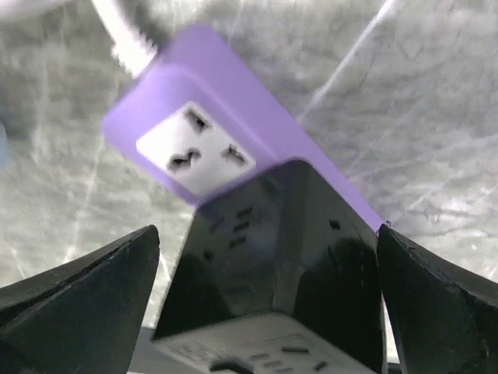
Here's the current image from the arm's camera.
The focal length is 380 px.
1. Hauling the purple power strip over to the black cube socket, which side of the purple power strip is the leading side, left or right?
Right
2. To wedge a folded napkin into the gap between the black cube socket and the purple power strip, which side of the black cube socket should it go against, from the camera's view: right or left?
Left
